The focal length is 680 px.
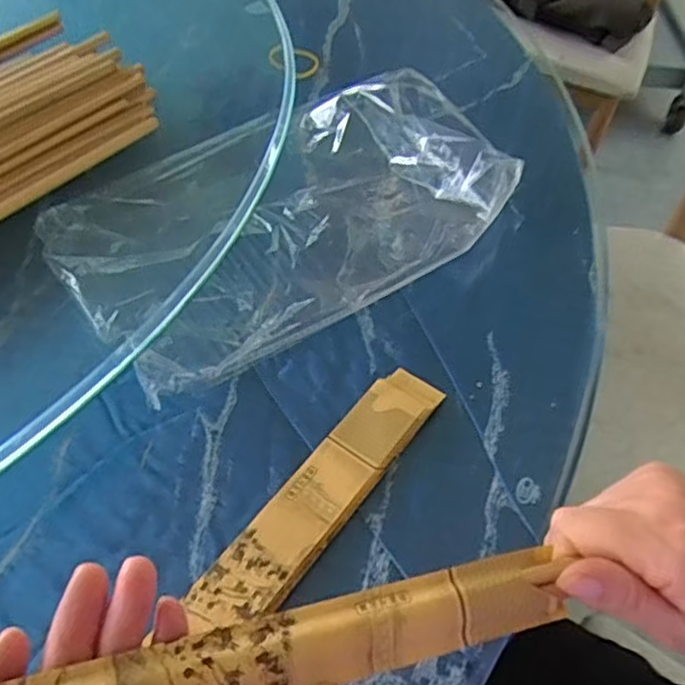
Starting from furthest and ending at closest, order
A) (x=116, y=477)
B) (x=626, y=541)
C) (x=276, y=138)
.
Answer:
(x=276, y=138) → (x=116, y=477) → (x=626, y=541)

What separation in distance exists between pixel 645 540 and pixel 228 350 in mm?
233

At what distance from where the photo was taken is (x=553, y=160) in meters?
0.524

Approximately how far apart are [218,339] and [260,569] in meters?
0.140

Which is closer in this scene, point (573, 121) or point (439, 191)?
point (439, 191)

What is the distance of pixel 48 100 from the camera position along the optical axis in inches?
17.37

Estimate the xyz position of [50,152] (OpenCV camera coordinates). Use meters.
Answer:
(-0.186, -0.121, 0.436)

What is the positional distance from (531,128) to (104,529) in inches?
16.96

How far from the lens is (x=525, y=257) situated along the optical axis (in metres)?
0.455

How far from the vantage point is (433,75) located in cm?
62.1

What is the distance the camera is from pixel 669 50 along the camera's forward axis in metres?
1.833

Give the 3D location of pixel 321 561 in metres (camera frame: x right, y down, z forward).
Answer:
(-0.010, 0.101, 0.315)

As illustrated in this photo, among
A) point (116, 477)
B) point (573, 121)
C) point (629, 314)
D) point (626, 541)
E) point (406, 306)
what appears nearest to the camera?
point (626, 541)

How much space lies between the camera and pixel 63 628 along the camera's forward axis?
0.213m

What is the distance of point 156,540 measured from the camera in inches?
12.61

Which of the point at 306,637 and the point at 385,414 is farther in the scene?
the point at 385,414

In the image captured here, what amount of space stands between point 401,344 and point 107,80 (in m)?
0.272

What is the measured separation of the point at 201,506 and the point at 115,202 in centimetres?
21.7

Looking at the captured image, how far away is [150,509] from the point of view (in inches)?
12.92

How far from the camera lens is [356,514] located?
33.2 cm

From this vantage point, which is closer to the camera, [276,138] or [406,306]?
[406,306]

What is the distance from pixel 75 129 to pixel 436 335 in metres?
0.269

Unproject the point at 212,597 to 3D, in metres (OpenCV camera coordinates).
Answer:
(-0.056, 0.110, 0.295)
